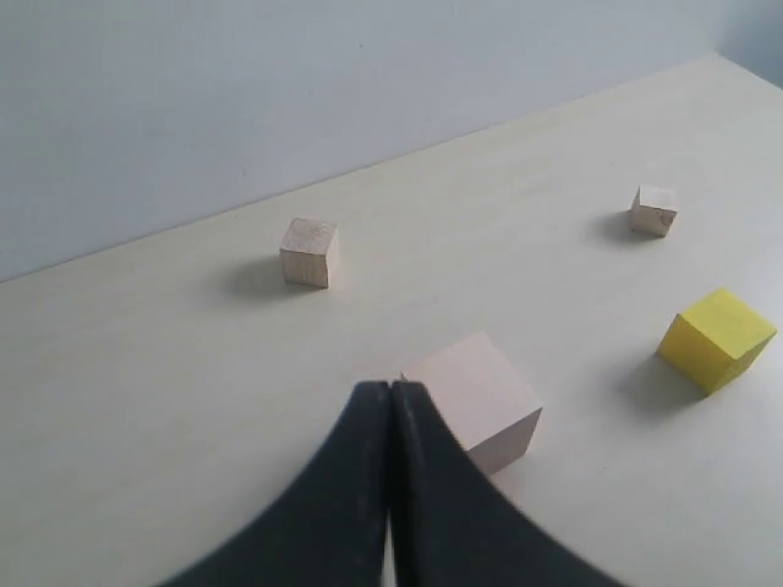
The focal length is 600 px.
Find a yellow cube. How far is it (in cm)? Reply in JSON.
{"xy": [713, 341], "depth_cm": 52.4}
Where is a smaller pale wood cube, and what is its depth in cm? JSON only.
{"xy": [308, 250], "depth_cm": 60.7}
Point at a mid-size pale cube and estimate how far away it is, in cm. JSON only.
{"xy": [653, 210], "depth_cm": 68.4}
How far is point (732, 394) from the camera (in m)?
0.555
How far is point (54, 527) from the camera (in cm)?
46.9
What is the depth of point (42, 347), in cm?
58.5
